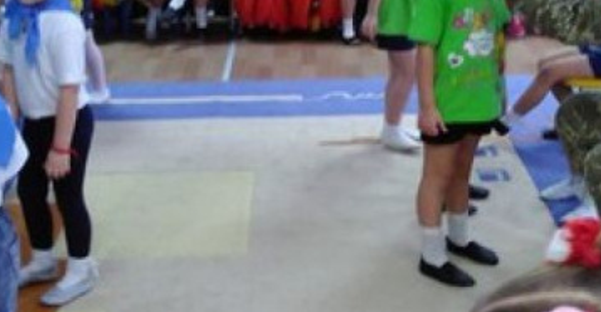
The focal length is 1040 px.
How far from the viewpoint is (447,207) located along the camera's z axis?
3342 mm

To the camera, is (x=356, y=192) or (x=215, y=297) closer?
(x=215, y=297)

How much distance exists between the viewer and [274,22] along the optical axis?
613 centimetres

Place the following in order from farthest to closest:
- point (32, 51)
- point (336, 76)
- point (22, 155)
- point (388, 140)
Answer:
point (336, 76) → point (388, 140) → point (32, 51) → point (22, 155)

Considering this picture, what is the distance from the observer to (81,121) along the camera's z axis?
119 inches

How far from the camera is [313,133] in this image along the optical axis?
4.48 meters

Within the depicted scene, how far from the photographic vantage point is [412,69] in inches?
164

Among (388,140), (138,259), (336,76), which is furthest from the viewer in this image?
(336,76)

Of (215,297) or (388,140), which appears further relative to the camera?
(388,140)

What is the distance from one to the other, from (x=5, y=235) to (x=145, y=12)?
4410 millimetres

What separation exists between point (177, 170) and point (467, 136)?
145 centimetres

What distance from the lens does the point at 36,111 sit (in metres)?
2.93

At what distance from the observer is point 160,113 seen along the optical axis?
4.83 meters

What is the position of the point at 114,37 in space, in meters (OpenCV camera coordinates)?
(-1.12, -0.72, 6.26)

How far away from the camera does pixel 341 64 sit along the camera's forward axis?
18.5 feet

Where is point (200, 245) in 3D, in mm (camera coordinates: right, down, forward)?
(-334, 299, 3495)

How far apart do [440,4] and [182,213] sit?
1.34 meters

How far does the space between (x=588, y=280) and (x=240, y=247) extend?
7.53ft

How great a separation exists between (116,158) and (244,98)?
95 cm

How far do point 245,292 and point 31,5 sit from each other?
3.50ft

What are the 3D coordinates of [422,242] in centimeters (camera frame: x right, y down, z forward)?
(39, 28, 334)

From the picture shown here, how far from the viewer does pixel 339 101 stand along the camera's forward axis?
4.95m
